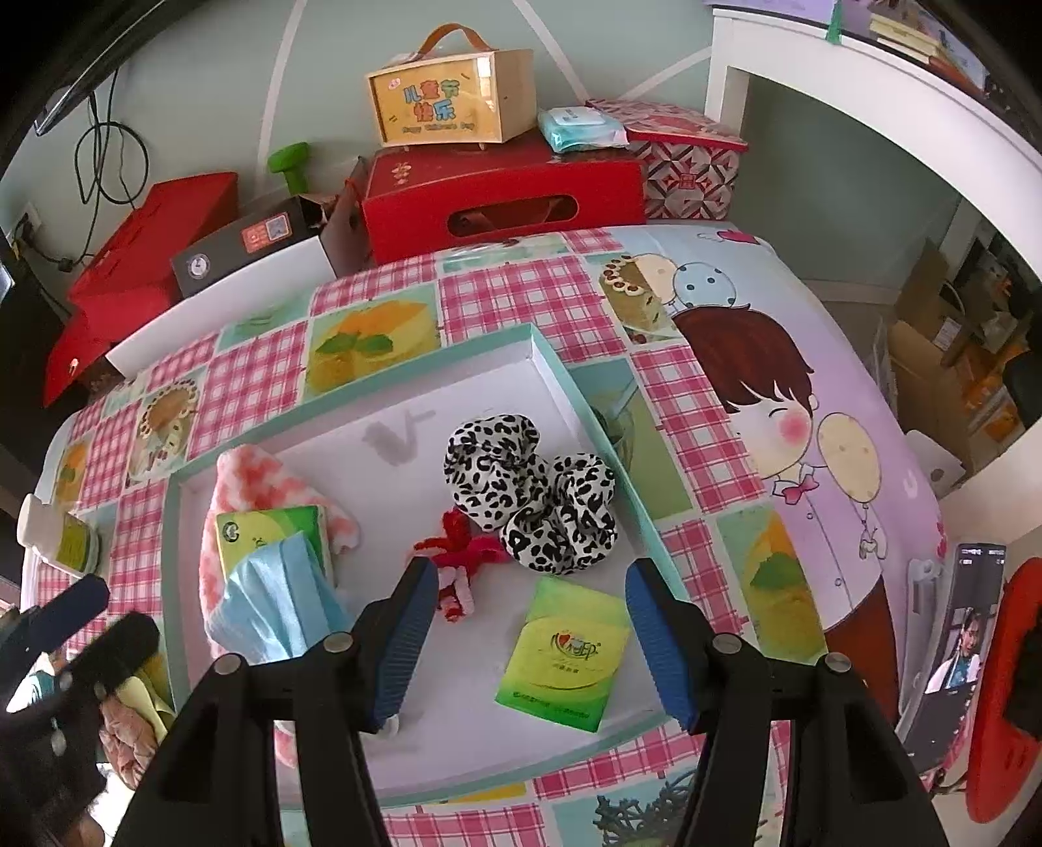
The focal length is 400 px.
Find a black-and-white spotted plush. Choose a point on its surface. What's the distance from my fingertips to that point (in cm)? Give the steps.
Where the fingertips would meet: at (531, 570), depth ≈ 12.9 cm
Black-and-white spotted plush: at (493, 468), depth ≈ 18.4 cm
Ahead = object depth − fingertip depth = 18.4 − 12.9 = 5.5 cm
Right of the fingertips ≈ -1.7 cm
Down from the fingertips ≈ -3.2 cm
Distance = √(ahead² + right² + down²) = √(5.5² + (-1.7)² + (-3.2)²) = 6.6 cm
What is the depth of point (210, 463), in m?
0.22
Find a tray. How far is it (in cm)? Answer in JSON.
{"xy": [457, 742], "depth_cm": 15.8}
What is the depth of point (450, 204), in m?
0.38
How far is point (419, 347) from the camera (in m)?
0.28
